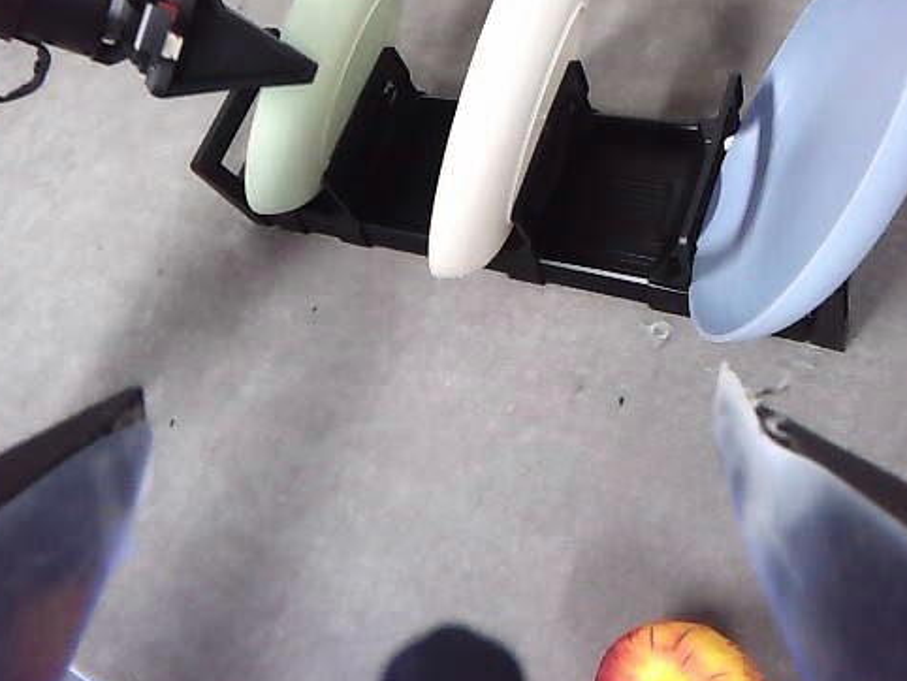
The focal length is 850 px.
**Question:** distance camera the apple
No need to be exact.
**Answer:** 343 mm.

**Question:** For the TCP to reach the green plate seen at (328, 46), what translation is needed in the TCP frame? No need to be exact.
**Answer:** Left: 58 mm; up: 10 mm; forward: 335 mm.

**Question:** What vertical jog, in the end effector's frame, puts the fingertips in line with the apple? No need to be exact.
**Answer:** Down: 210 mm.

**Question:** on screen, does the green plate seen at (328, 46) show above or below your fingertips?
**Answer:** Above.

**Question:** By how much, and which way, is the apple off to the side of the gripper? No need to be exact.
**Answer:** Right: 97 mm.

